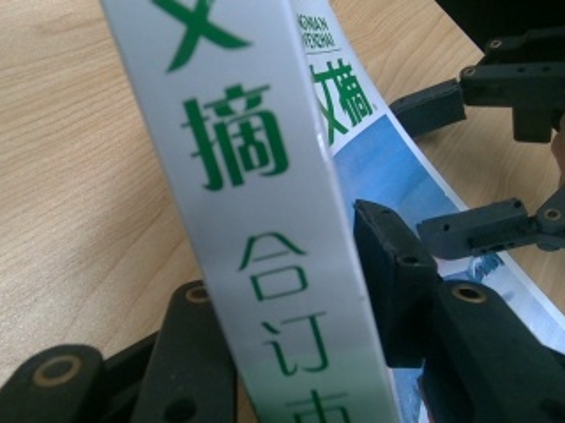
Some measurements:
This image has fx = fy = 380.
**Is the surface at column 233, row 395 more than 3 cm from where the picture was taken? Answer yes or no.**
yes

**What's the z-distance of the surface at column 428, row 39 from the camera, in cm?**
about 28.7 cm

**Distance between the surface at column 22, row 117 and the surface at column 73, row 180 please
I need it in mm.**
about 31 mm

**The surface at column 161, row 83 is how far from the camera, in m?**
about 0.042 m

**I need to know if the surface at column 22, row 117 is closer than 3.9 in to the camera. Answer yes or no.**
no

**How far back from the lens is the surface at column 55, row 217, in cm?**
about 13.3 cm

